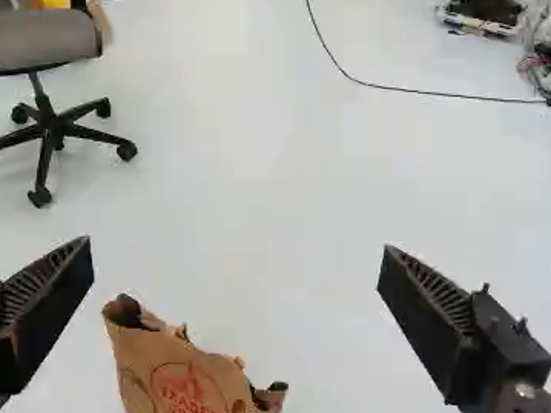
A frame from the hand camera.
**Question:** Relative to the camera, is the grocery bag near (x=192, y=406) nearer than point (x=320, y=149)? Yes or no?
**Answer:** yes

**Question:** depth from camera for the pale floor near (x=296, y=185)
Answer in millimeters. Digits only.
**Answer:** 1491

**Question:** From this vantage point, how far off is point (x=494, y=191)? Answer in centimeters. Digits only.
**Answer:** 161.4

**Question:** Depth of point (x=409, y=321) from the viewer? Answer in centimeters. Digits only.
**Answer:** 16.6

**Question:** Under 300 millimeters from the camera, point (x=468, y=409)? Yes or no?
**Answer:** yes

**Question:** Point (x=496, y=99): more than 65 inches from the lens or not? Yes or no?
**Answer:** yes

